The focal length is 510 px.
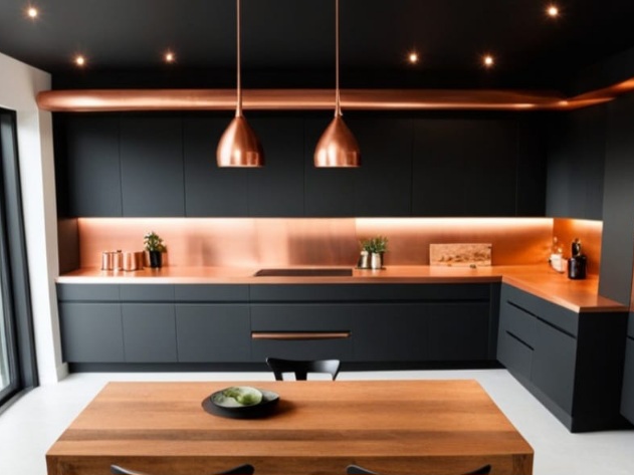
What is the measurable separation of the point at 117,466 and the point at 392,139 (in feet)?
12.3

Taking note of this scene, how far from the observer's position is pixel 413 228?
5.18 metres

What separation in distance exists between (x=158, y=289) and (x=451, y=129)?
9.88 ft

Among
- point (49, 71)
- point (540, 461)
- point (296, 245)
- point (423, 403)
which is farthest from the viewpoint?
point (296, 245)

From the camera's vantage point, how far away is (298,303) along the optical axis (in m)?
4.50

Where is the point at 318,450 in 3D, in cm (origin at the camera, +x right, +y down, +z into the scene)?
(0, 79, 188)

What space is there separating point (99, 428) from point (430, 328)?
10.7 feet

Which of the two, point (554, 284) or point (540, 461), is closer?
point (540, 461)

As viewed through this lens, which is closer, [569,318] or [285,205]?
[569,318]

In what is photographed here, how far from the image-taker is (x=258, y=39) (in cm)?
337

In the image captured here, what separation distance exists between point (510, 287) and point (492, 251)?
83 cm

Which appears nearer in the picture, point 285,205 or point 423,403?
point 423,403

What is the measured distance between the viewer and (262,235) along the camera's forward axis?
16.5 ft

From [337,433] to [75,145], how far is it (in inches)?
143

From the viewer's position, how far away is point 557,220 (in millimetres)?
5308

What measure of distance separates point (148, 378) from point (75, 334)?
0.76 m

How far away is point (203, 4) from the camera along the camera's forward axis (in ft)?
8.70

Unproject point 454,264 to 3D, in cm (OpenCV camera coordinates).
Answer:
(133, 27, 519)

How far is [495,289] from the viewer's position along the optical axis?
15.4 ft

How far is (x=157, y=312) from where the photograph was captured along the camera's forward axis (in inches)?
171

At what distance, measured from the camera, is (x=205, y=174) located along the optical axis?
452 cm

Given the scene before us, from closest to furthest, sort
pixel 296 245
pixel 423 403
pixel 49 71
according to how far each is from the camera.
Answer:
pixel 423 403 < pixel 49 71 < pixel 296 245

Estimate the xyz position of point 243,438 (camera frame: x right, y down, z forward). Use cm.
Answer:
(-29, 78, 195)
